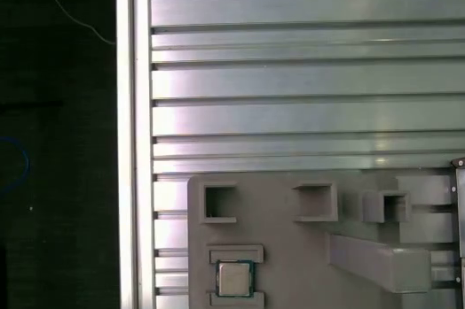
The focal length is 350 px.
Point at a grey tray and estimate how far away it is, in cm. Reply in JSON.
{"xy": [293, 274], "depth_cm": 35.9}
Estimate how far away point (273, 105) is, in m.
0.372
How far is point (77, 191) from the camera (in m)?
1.229
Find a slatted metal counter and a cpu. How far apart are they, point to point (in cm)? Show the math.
Slatted metal counter: pixel (293, 87), depth ≈ 37.2 cm
Cpu: pixel (232, 279), depth ≈ 34.6 cm
Offset in the image plane ≈ 20.9 cm
Depth offset = 37.2 - 34.6 = 2.6 cm
Distance = sqrt(offset in the image plane^2 + depth offset^2) = sqrt(20.9^2 + 2.6^2) = 21.1 cm
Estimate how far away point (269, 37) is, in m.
0.375
